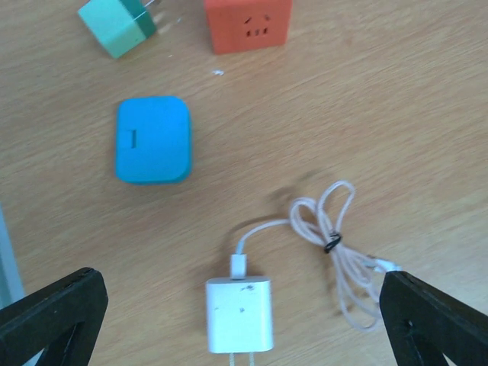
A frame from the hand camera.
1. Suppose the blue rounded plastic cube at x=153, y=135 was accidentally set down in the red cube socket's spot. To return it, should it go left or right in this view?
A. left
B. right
A
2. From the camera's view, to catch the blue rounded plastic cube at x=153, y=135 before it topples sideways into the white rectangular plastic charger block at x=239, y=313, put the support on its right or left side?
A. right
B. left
A
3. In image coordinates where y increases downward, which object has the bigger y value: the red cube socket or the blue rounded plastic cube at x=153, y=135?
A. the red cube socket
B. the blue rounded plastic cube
B
